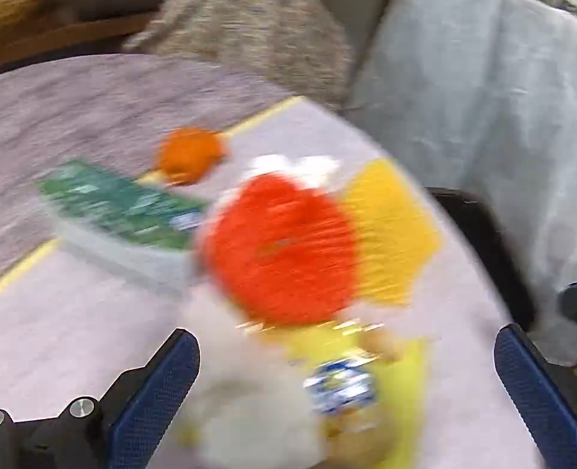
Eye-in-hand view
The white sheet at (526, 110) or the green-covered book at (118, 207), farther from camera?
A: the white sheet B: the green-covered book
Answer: A
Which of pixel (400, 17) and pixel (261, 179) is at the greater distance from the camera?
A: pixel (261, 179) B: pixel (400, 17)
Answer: B
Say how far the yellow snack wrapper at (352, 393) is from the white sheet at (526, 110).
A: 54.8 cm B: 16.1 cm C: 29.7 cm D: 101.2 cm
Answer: A
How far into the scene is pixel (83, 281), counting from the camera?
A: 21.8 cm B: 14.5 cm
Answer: A
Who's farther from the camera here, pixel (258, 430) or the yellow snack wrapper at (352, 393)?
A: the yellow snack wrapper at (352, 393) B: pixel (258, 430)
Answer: A
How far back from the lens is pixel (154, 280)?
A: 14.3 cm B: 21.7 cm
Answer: B
